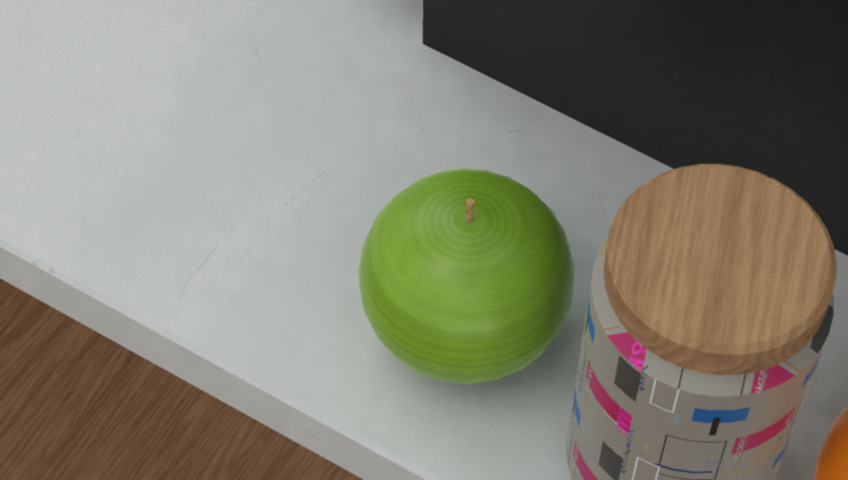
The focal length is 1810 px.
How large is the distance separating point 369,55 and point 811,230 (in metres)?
0.25

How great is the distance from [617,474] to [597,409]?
27mm

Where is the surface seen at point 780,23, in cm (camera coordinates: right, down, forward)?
(11.6, -7.0, 58.7)

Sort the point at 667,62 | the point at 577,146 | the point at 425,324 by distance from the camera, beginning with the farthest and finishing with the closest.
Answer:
the point at 577,146 → the point at 667,62 → the point at 425,324

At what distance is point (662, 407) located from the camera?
0.51m

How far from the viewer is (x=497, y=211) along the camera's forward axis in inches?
23.03

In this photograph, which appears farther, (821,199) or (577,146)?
(577,146)

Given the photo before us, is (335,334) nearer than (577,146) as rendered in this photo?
Yes

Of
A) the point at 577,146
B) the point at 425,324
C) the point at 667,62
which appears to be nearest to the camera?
the point at 425,324

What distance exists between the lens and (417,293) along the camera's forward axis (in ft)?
1.90

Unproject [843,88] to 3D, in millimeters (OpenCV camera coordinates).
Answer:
(137, -50, 593)

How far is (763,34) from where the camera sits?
59.6cm

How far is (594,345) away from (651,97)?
0.508 feet

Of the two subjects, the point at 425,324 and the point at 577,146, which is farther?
the point at 577,146

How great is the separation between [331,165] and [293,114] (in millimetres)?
28

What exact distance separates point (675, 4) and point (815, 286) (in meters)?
0.15

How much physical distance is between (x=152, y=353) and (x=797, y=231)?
0.25 m

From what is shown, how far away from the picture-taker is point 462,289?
1.884 feet

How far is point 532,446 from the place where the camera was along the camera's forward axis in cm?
61.1

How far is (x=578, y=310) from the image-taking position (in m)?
0.64

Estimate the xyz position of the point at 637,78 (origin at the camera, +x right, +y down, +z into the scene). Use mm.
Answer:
(77, -58, 650)

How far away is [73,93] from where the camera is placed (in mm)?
695

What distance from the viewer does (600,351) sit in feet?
1.71
